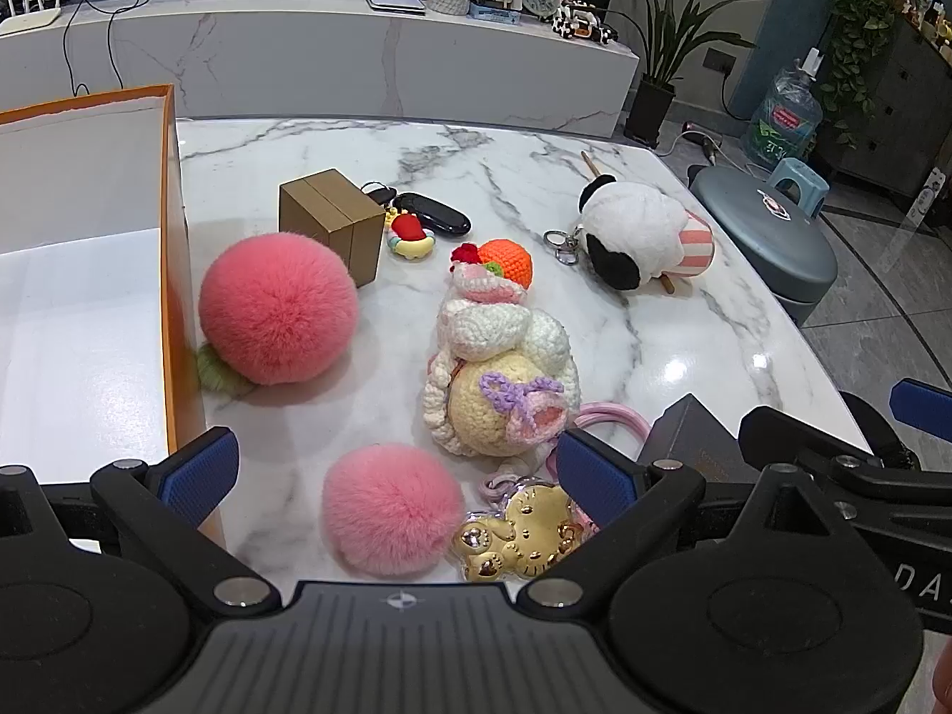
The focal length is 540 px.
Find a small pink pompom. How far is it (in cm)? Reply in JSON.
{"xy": [391, 501], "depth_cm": 20.6}
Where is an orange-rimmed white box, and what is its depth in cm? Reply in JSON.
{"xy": [30, 333], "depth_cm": 27.9}
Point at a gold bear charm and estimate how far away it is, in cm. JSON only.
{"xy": [534, 530], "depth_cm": 22.9}
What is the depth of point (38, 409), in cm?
24.6
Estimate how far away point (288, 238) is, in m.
0.267
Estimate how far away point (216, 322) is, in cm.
25.0
